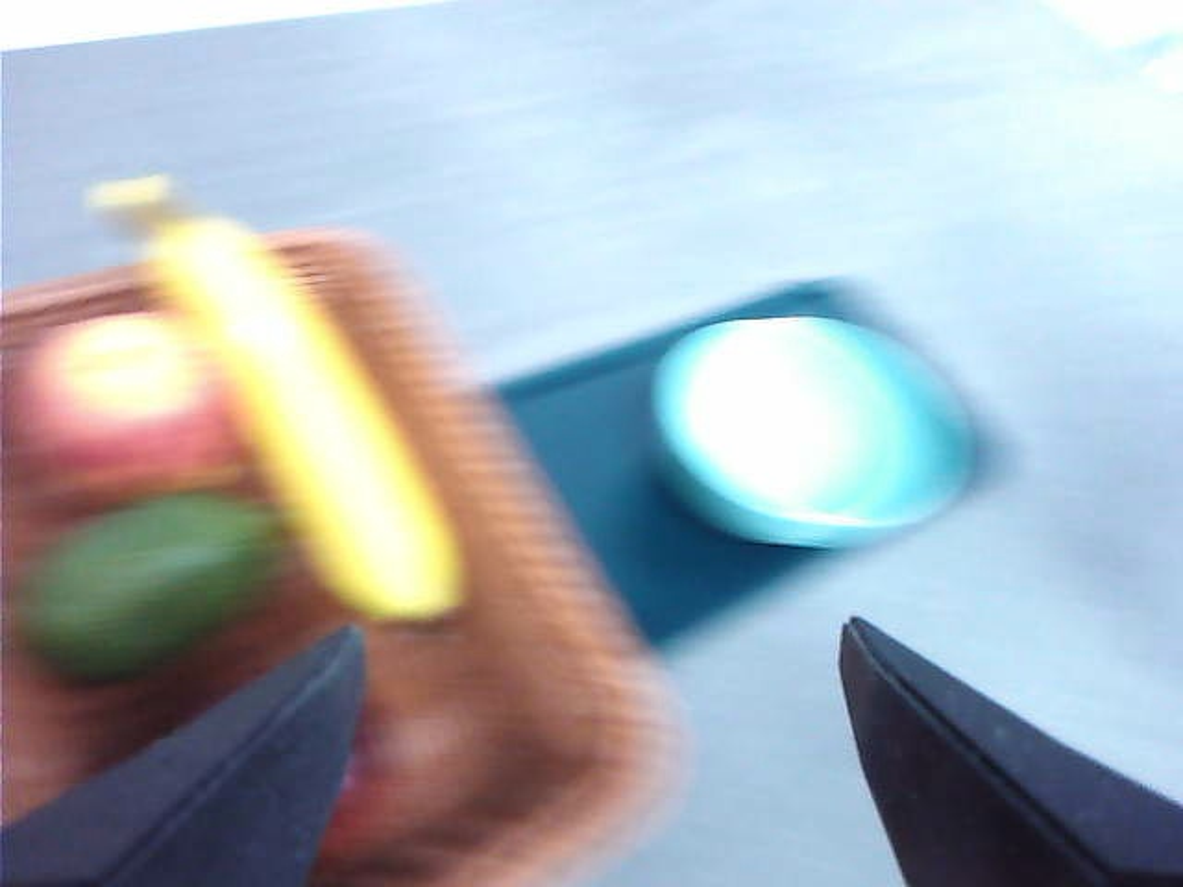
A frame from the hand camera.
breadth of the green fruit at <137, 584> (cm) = 5.4
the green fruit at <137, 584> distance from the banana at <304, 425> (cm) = 8.4
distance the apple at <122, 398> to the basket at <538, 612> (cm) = 16.6
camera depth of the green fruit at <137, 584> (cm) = 27.6
